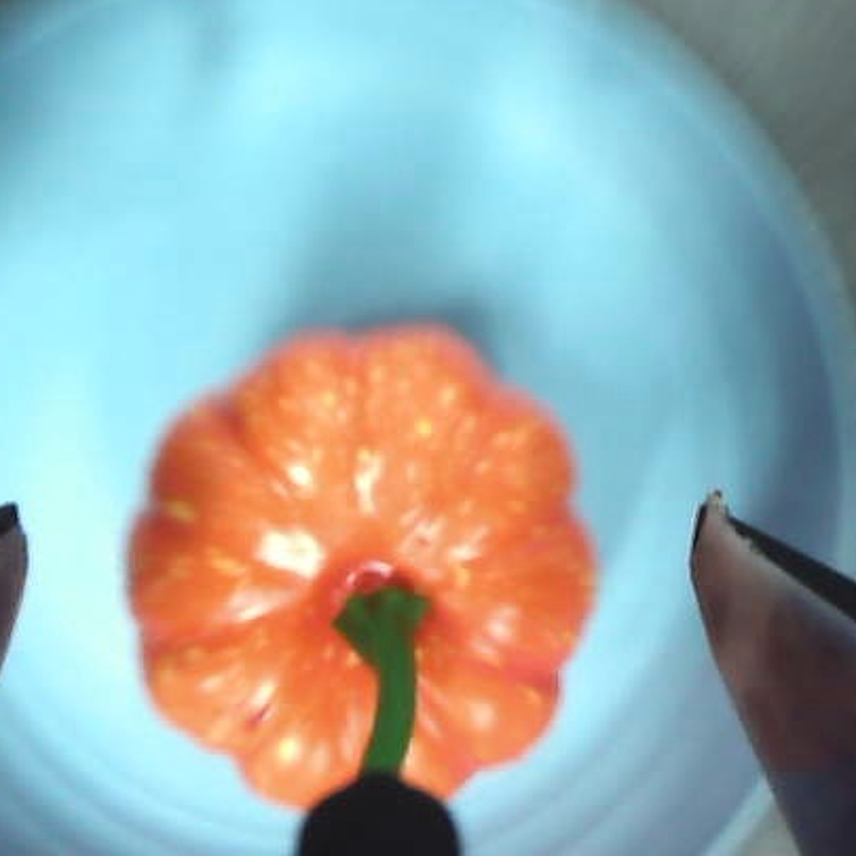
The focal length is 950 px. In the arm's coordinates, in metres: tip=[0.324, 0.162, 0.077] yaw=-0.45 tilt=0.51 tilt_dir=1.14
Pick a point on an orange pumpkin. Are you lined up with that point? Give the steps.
Orange pumpkin: pixel (366, 563)
Going straight down, the gripper lands at: (363, 527)
Error right in the picture ≈ 0.001 m
Error up in the picture ≈ -0.005 m
Picture right, in the arm's axes = (cos(yaw), sin(yaw)) = (cos(-0.45), sin(-0.45)) = (0.900, -0.435)
Picture up, in the arm's axes = (-sin(yaw), cos(yaw)) = (0.435, 0.900)
Move = error right × picture right + error up × picture up = 0.001 × (0.900, -0.435) + (-0.005) × (0.435, 0.900) = (-0.001, -0.005) m
Goal = tip + move = (0.324, 0.162) + (-0.001, -0.005) = (0.323, 0.157) m
Length of the move = √((-0.001)² + (-0.005)²) = 0.005 m
Lined up (within 0.02 m)? 0.005 < 0.02, so yes
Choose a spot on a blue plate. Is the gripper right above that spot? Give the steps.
Blue plate: pixel (305, 117)
Going straight down, the gripper lands at: (363, 527)
Error right in the picture ≈ -0.013 m
Error up in the picture ≈ 0.082 m
Picture right, in the arm's axes = (cos(yaw), sin(yaw)) = (cos(-0.45), sin(-0.45)) = (0.900, -0.435)
Picture up, in the arm's axes = (-sin(yaw), cos(yaw)) = (0.435, 0.900)
Move = error right × picture right + error up × picture up = -0.013 × (0.900, -0.435) + 0.082 × (0.435, 0.900) = (0.024, 0.079) m
Goal = tip + move = (0.324, 0.162) + (0.024, 0.079) = (0.348, 0.241) m
Length of the move = √(0.024² + 0.079²) = 0.083 m
Lined up (within 0.02 m)? 0.083 ≥ 0.02, so no
